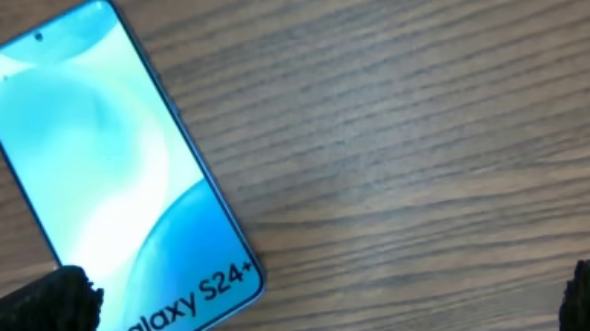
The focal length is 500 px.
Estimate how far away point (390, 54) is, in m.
0.245
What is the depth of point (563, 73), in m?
0.247
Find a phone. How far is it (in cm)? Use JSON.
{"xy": [132, 212], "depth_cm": 22.0}
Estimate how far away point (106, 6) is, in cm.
23.3
